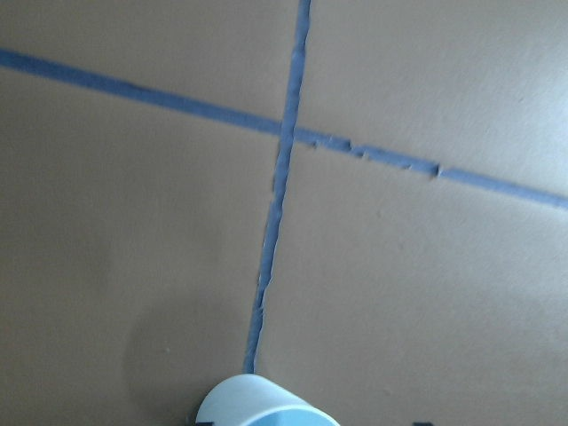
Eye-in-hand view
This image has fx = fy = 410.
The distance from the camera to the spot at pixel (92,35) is 24.0 cm.
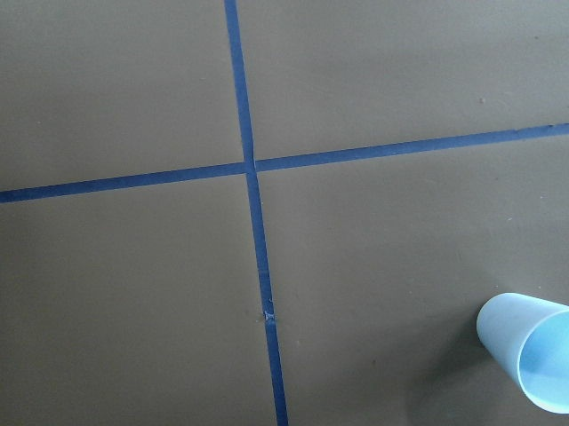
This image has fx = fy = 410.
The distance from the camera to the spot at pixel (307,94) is 35.9 cm.
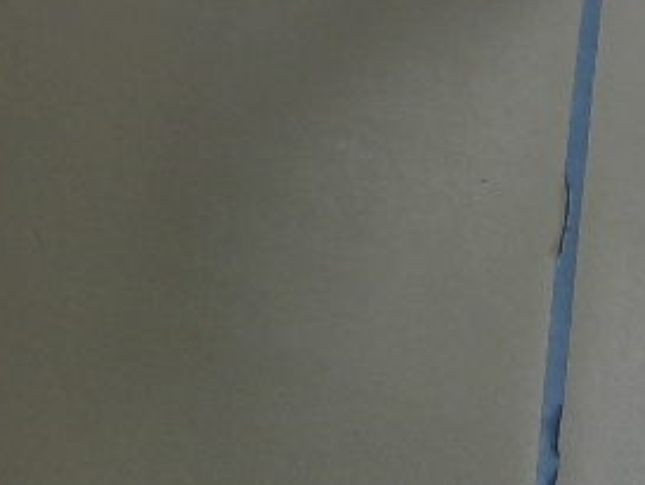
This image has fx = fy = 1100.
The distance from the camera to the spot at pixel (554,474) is 42.8 cm.
